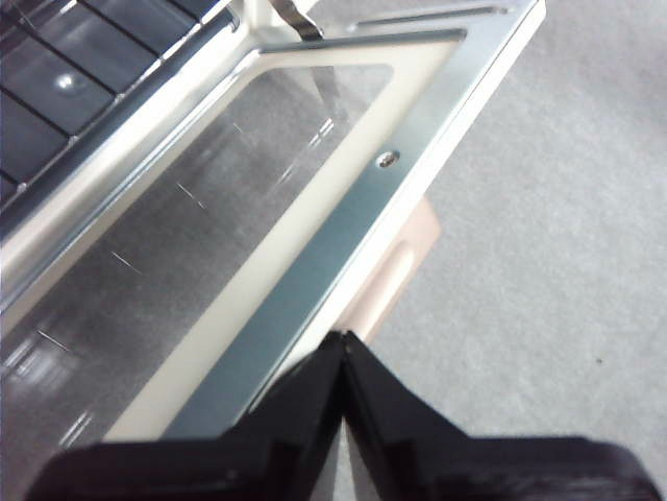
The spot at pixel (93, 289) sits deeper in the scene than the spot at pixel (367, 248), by 12 cm.
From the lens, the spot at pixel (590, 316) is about 29 cm away.
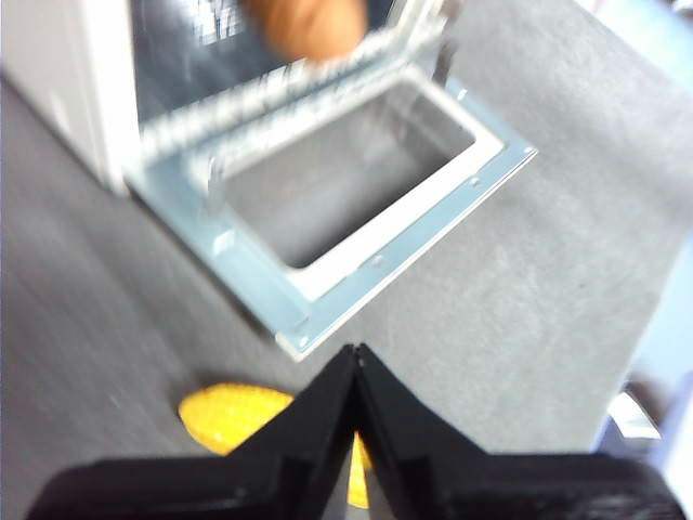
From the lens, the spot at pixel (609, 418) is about 38 cm away.
